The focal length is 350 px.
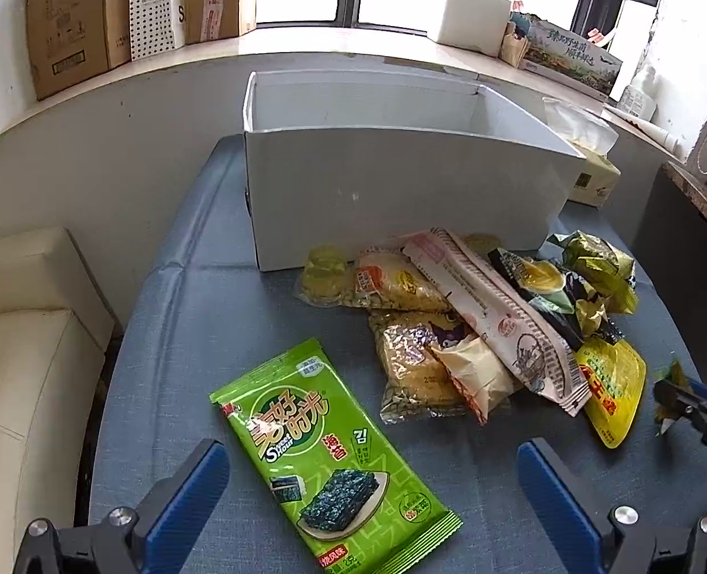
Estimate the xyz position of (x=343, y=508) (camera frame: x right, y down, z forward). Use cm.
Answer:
(-0.7, 11.1, 15.0)

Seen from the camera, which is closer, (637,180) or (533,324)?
(533,324)

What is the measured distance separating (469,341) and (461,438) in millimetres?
62

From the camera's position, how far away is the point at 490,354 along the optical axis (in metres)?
0.194

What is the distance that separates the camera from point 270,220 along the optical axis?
0.248m

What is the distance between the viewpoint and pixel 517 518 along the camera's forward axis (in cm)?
15.8

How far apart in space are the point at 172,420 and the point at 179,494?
0.452ft

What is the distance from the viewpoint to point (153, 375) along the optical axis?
0.680ft

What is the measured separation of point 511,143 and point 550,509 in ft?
0.805

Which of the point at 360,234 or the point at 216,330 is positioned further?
the point at 360,234

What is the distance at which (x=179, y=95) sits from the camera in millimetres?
417

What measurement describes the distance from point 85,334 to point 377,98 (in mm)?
749

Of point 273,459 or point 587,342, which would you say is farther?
point 587,342

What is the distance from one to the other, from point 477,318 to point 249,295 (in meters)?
0.167

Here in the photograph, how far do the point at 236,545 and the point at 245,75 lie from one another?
1.731 ft

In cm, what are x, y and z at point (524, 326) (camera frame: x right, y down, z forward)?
(10.2, 2.1, 19.0)

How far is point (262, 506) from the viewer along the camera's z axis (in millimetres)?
159

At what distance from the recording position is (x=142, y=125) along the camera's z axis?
43.7 centimetres

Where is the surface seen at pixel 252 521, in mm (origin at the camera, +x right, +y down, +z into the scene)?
(-58, 124, 152)

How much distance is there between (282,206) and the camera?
24.1 centimetres

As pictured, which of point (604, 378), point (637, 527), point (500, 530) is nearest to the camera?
point (637, 527)

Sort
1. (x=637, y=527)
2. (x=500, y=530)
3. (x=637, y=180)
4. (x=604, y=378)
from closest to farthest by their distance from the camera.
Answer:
(x=637, y=527)
(x=500, y=530)
(x=604, y=378)
(x=637, y=180)

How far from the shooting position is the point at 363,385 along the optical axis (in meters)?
0.217
